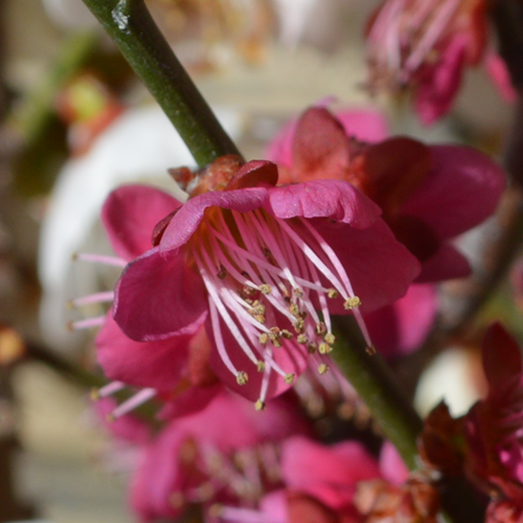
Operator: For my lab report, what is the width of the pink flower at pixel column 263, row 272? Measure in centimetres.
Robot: About 2.4 cm, judging by the image.
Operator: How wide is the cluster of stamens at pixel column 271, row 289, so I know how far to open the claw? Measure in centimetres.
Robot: Around 1.2 cm, I'd say.
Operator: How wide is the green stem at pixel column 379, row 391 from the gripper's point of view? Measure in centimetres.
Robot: Somewhere near 0.3 cm.
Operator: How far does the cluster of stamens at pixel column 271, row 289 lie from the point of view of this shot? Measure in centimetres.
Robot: 7.8 cm, roughly.
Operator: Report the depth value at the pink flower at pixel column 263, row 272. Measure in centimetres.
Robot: It's roughly 8.1 cm from the lens.
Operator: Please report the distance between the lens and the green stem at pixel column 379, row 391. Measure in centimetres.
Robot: Estimated at 8.0 cm.
